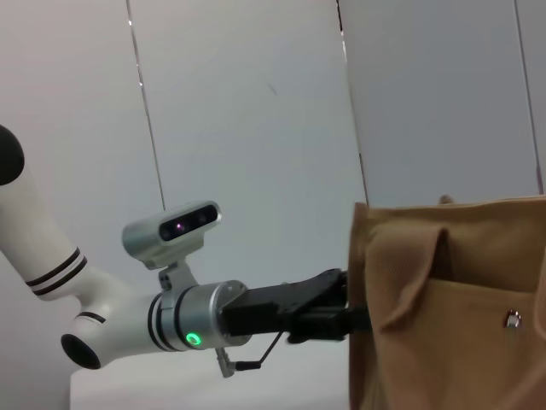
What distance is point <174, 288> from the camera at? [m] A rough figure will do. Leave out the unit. 0.49
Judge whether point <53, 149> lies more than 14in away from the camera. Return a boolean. true
